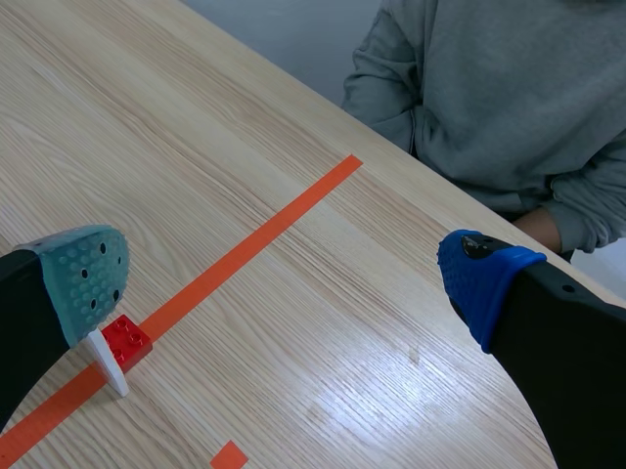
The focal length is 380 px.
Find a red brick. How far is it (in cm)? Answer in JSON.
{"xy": [124, 342], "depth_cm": 28.4}
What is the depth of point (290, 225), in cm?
40.0
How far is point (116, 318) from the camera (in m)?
0.310
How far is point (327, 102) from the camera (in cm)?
52.9
